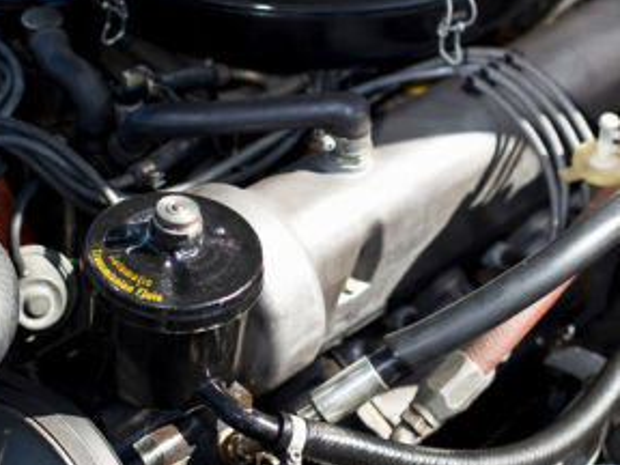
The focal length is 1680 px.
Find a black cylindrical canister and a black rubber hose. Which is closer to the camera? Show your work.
Black cylindrical canister: pixel (168, 296), depth ~ 82.6 cm
Black rubber hose: pixel (244, 119), depth ~ 93.7 cm
Compare the depths: 82.6 < 93.7
Answer: black cylindrical canister
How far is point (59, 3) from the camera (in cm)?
104.4
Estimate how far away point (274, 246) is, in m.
0.90
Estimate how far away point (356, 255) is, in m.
0.96
